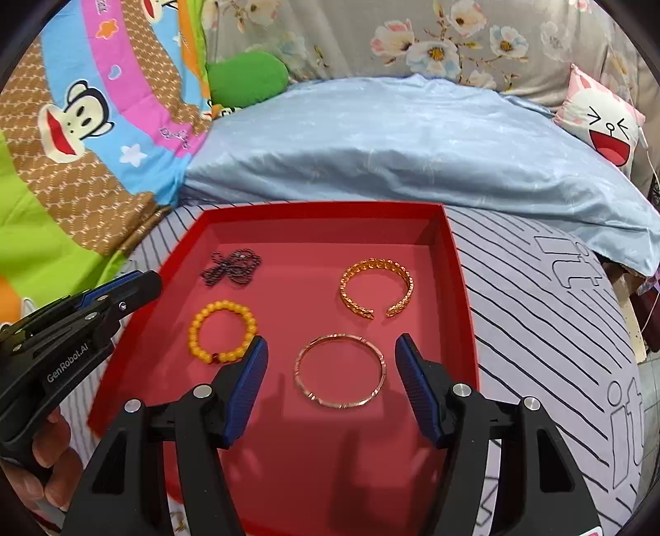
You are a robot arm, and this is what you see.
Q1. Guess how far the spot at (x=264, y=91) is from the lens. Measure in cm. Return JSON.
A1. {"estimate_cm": 76.8}

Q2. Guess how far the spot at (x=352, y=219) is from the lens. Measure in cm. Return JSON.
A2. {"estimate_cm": 22.7}

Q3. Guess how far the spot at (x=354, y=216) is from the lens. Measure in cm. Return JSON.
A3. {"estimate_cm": 22.4}

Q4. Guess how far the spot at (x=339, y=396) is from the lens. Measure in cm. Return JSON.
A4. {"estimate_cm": 15.5}

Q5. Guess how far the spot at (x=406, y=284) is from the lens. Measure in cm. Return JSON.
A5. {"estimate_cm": 20.7}

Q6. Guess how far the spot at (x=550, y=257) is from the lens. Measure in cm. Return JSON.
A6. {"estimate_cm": 20.1}

